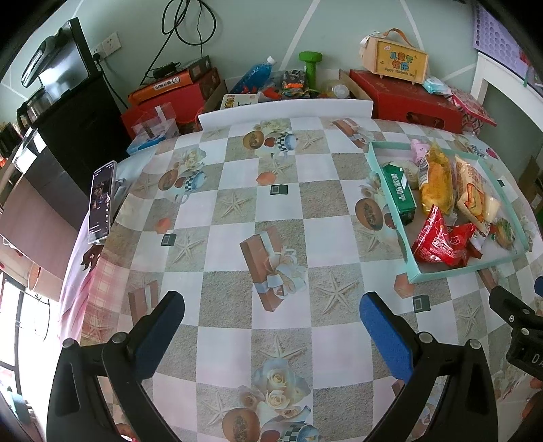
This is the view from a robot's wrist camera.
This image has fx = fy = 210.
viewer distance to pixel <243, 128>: 14.8 inches
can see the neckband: No
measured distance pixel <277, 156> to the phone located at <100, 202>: 13.7 inches
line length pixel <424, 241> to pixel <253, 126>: 14.0 inches
